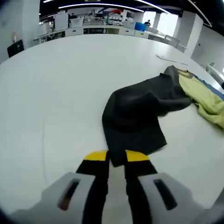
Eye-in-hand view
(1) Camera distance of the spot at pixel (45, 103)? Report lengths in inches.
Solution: 6.6
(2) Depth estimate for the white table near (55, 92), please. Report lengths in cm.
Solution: 18.6
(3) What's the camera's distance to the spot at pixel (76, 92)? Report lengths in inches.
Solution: 7.5
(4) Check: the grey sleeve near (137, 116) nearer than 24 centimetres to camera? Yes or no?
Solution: yes
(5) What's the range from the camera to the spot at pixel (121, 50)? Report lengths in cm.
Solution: 37.9
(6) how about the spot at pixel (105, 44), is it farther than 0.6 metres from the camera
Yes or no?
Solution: no
